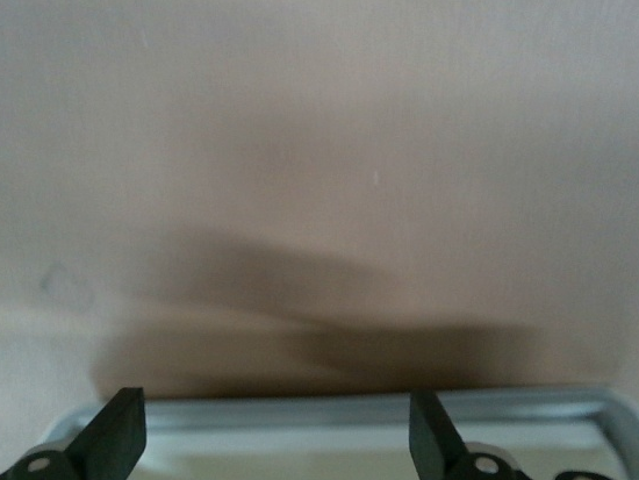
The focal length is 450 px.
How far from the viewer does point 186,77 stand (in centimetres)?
16.2

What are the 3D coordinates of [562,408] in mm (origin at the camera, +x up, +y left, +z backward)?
(-76, -110, -205)

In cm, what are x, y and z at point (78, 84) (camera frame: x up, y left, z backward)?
(5.9, 9.1, -16.6)

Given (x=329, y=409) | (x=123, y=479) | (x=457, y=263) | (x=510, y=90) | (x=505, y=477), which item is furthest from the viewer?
(x=329, y=409)

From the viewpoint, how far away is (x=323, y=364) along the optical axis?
0.222 meters

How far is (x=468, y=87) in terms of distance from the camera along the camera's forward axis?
0.158 meters

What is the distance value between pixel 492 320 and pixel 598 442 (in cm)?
7.0

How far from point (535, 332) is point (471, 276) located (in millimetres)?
44

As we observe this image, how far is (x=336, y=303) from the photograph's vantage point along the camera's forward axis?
0.672 ft

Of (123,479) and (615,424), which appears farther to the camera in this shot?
(615,424)

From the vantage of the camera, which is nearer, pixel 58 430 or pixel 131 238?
pixel 131 238

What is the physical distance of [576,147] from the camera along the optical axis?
165 mm

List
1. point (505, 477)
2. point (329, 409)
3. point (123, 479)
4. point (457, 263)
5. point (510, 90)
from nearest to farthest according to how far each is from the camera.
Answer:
point (505, 477), point (123, 479), point (510, 90), point (457, 263), point (329, 409)

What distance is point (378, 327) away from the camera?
20.9 centimetres

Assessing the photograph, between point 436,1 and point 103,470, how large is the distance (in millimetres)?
172

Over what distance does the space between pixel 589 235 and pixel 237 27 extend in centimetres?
15.5

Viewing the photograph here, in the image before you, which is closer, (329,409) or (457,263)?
(457,263)

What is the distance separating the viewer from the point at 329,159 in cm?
17.4

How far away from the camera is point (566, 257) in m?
0.186

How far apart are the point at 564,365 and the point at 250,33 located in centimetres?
19.9

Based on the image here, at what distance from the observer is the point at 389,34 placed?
0.498 ft

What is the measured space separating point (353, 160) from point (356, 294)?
0.203 feet

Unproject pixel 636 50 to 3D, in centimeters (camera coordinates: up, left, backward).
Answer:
(6.2, -10.3, -14.9)
